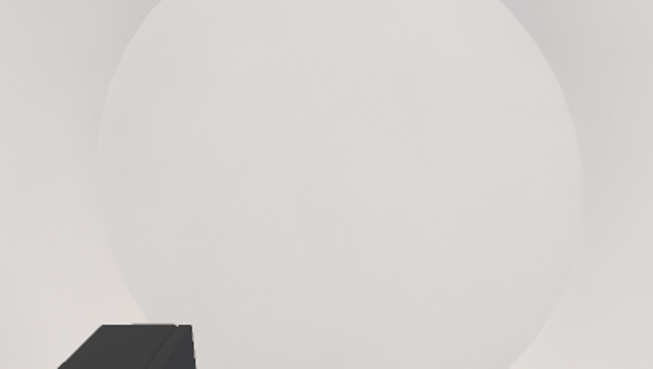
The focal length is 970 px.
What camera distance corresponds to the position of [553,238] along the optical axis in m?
0.183

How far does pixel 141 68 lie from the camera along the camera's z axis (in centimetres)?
20.4

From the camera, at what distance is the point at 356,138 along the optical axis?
19.2cm

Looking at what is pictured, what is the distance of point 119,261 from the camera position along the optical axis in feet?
0.697

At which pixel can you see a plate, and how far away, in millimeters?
(361, 182), 193 millimeters

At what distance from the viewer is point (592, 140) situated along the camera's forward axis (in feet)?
0.579

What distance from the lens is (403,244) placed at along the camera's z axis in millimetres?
193

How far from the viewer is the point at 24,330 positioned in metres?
0.213

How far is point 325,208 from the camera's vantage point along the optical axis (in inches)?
7.73
